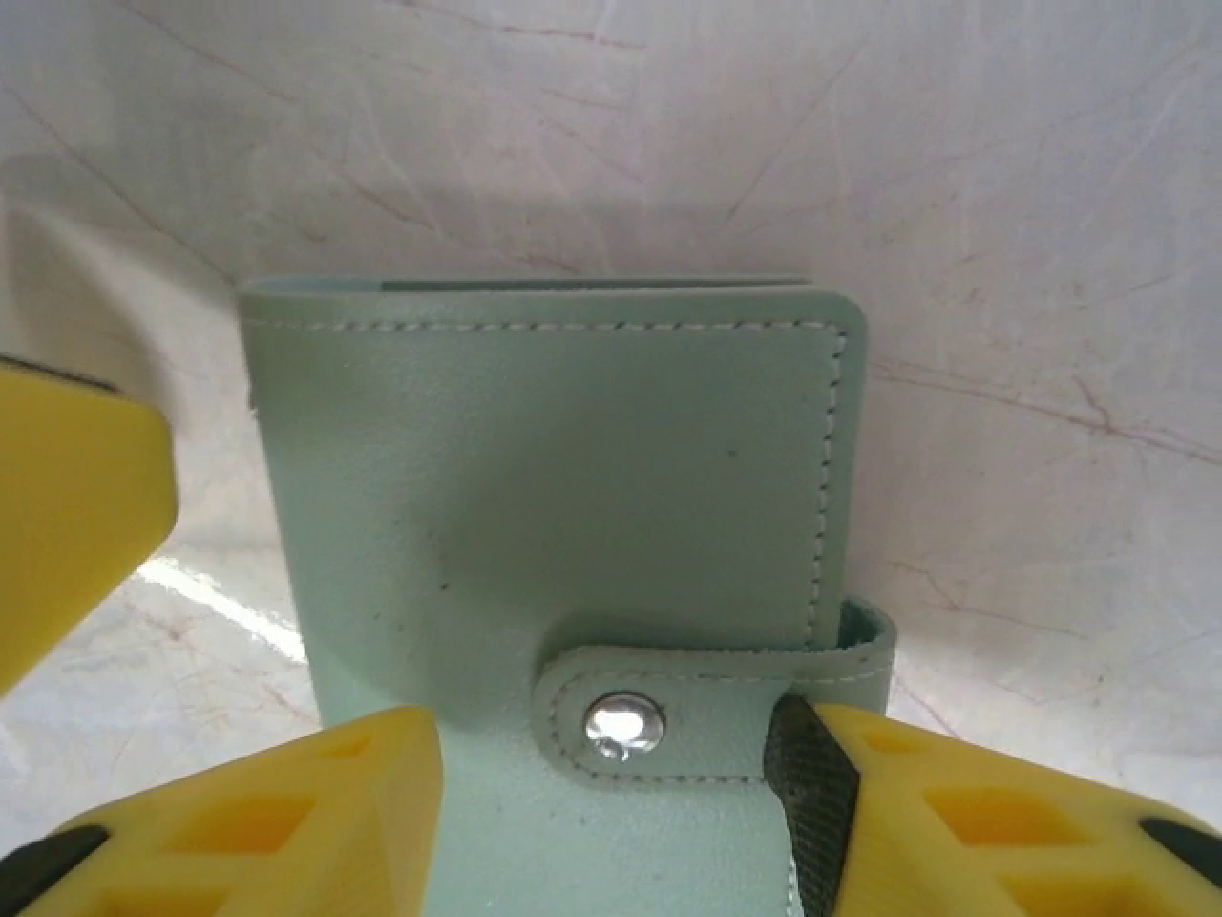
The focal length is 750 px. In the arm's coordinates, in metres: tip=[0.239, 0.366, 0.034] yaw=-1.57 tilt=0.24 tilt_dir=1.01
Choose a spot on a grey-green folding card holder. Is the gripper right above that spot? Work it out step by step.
Grey-green folding card holder: at (562, 495)
Going straight down, the gripper lands at: (614, 744)
Gap right in the image ≈ -0.006 m
Gap up in the image ≈ 0.033 m
Image right, in the arm's axes = (cos(yaw), sin(yaw)) = (cos(-1.57), sin(-1.57)) = (0.001, -1.000)
Image up, in the arm's axes = (-sin(yaw), cos(yaw)) = (1.000, 0.001)
Move = gap right · image right + gap up · image up = -0.006 · (0.001, -1.000) + 0.033 · (1.000, 0.001) = (0.033, 0.006) m
New position = tip + move = (0.239, 0.366) + (0.033, 0.006) = (0.272, 0.372) m
Distance to move = √(0.033² + 0.006²) = 0.034 m
Lined up (within 0.02 m)? 0.034 ≥ 0.02, so no
